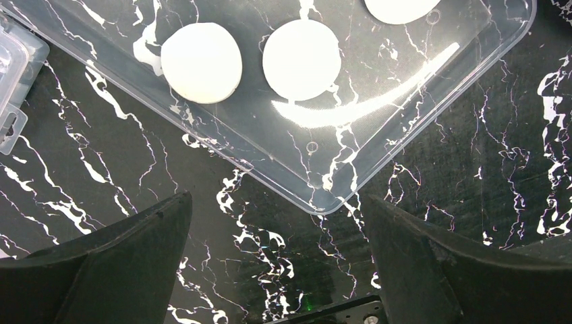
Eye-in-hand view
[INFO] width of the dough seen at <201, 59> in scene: 62 mm
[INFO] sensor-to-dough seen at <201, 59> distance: 222 mm
